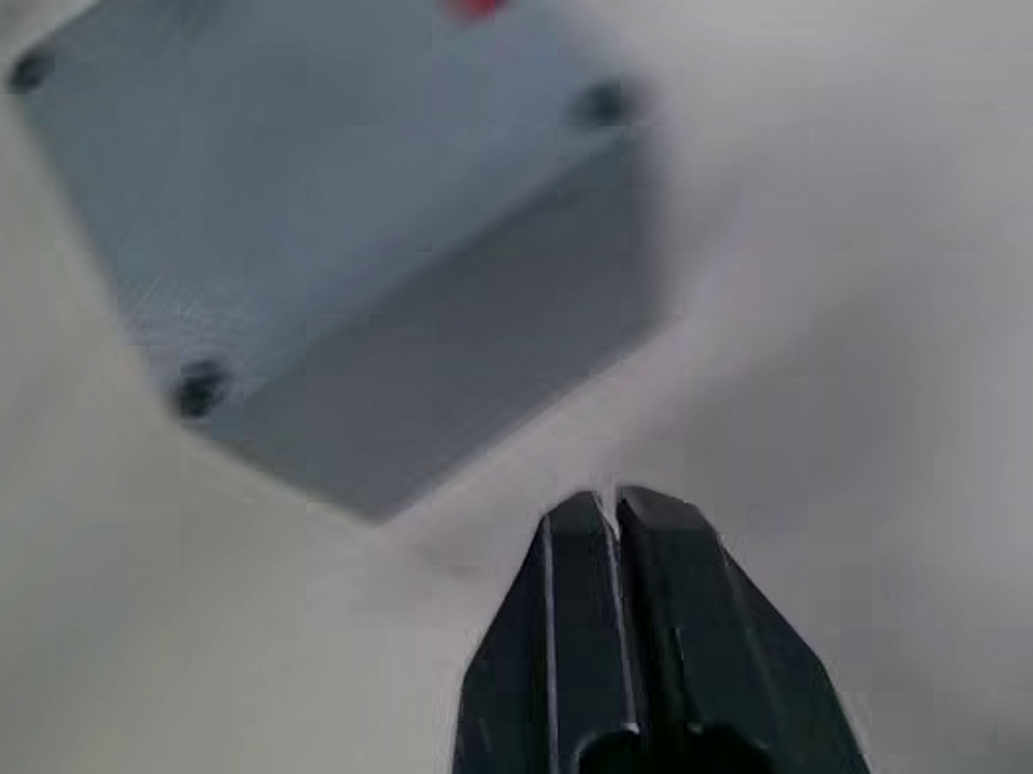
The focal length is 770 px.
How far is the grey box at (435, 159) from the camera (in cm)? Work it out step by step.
True size ≈ 7.2 cm
Opposite edges: (126, 320), (611, 69)
Apparent size = √((611 - 126)² + (320 - 69)²) = 546 px
Depth = focal length × true size / apparent size = 770 × 7.2 / 546 = 10.2 cm
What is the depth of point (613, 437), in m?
0.15
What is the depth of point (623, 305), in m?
0.14
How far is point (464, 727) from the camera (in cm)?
6.3
